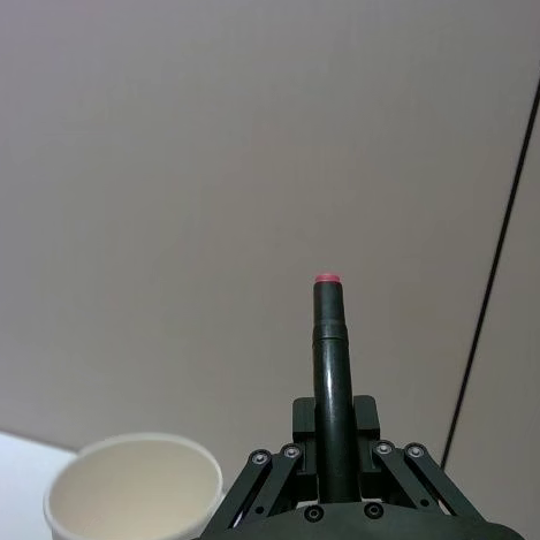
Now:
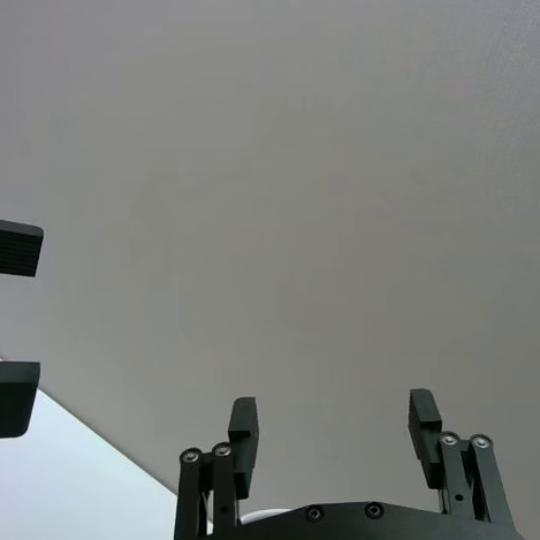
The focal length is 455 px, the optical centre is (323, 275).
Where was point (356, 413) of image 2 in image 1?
[177, 351]
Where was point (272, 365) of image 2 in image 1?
[107, 335]
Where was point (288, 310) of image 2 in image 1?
[104, 291]
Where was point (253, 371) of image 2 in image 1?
[96, 343]
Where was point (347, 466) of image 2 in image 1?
[183, 389]
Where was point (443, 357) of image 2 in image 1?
[219, 296]
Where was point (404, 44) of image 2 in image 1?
[119, 63]
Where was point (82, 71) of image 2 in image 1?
out of view
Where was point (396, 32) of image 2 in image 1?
[110, 54]
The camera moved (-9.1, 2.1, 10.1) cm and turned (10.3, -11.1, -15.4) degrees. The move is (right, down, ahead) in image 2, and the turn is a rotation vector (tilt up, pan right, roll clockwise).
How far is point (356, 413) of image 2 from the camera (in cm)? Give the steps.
In image 1: (177, 351)
Lens distortion: small
With the camera's turn undone = (177, 351) rotated by (-10.3, 11.1, 15.4) degrees = (240, 402)
Disparity in x = 240 − 356 = -116 px
Pixels from centre = 240 − 323 = -83 px
Depth = (focal length × move right − pixels from centre × move ahead) / disparity = (455 × (-9.1) − (-83) × 10.1) / (-116) = (-4140.5 − (-838.3)) / (-116) = -3302.2 / (-116) = 28.5 cm
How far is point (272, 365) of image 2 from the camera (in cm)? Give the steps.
In image 1: (107, 335)
Lens distortion: small
With the camera's turn undone = (107, 335) rotated by (-10.3, 11.1, 15.4) degrees = (184, 366)
Disparity in x = 184 − 272 = -88 px
Pixels from centre = 184 − 323 = -139 px
Depth = (focal length × move right − pixels from centre × move ahead) / disparity = (455 × (-9.1) − (-139) × 10.1) / (-88) = (-4140.5 − (-1403.9)) / (-88) = -2736.6 / (-88) = 31.1 cm
